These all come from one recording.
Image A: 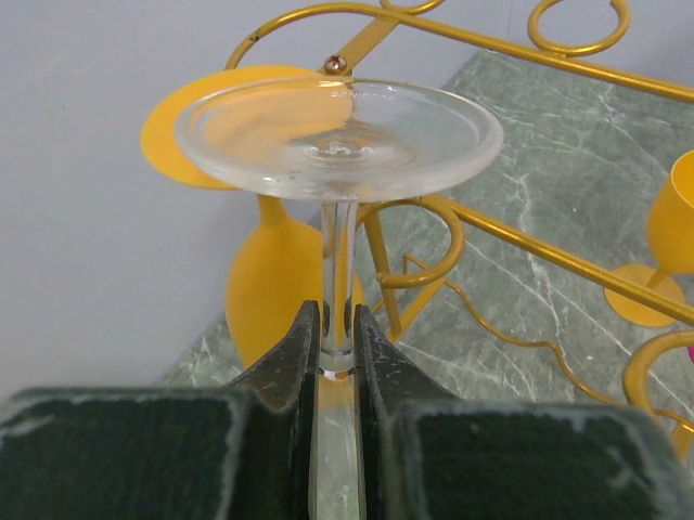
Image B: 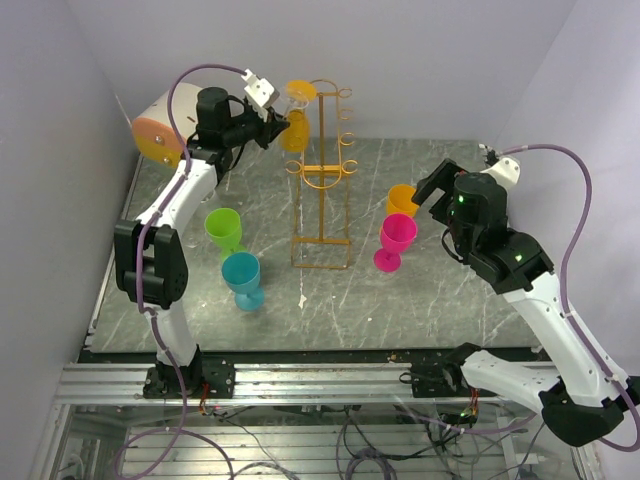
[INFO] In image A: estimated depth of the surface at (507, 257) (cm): 49.3
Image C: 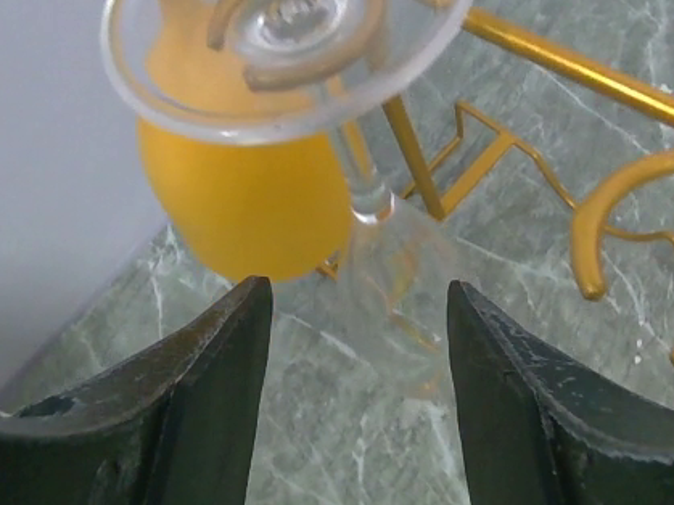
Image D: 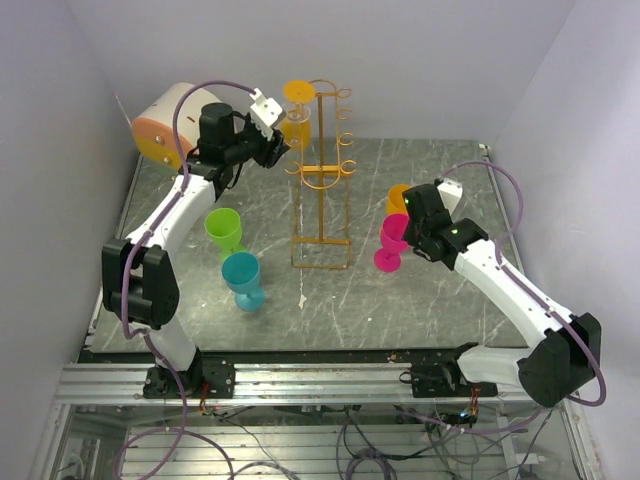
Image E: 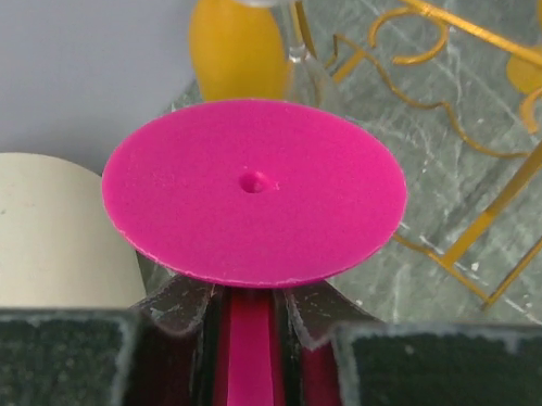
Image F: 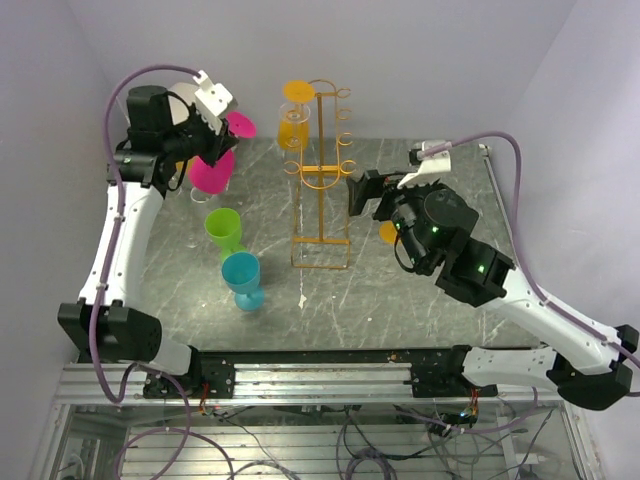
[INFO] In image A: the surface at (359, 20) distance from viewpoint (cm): 46.1
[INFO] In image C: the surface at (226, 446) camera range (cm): 11.5
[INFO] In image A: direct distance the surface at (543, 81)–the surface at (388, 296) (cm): 52.4
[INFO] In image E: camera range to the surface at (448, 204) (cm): 49.1
